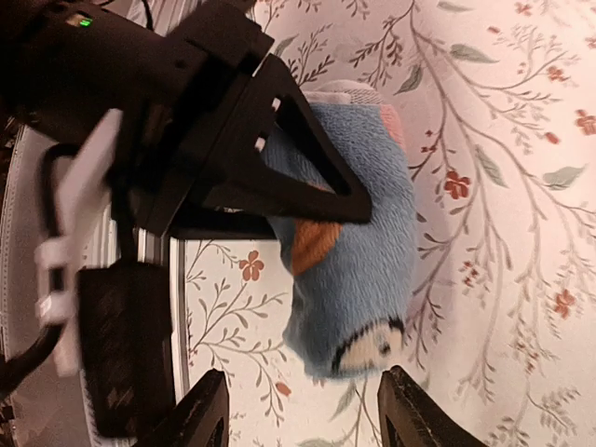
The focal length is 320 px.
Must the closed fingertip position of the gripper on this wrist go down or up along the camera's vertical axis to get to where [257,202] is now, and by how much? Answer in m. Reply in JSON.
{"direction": "up", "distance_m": 0.058}

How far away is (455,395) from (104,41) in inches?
8.54

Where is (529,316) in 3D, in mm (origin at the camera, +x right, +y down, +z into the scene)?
(118, 49, 129)

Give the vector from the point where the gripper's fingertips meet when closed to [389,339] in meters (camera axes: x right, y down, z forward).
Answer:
(0.034, -0.006, 0.023)

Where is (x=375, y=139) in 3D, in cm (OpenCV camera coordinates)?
(3.3, -3.6, 13.3)

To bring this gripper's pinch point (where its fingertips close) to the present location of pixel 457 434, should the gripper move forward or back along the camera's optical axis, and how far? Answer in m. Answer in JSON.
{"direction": "back", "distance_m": 0.040}

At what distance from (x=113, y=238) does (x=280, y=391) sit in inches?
8.07

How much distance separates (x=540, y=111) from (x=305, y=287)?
0.165 metres

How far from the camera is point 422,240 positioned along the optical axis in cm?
15.9

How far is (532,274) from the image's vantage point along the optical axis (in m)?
0.132

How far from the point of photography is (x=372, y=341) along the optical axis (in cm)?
11.4

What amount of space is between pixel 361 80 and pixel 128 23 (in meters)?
0.145

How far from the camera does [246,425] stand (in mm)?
181

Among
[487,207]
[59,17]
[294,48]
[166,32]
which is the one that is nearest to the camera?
[59,17]

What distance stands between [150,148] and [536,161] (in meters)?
0.183

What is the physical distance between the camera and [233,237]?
0.139 m

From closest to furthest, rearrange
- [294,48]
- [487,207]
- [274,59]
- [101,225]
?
[274,59], [487,207], [294,48], [101,225]

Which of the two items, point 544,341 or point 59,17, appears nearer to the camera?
point 59,17

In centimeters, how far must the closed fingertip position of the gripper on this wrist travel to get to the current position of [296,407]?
9.8

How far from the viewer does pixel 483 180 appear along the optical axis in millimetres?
150

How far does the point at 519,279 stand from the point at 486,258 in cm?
2.2

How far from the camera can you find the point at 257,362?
0.185m

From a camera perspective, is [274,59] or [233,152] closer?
[233,152]

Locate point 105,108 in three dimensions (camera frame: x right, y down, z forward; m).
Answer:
(-0.061, -0.036, 0.083)

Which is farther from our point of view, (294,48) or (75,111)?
(294,48)

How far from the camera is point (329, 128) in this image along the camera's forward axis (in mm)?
135

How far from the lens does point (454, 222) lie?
153mm
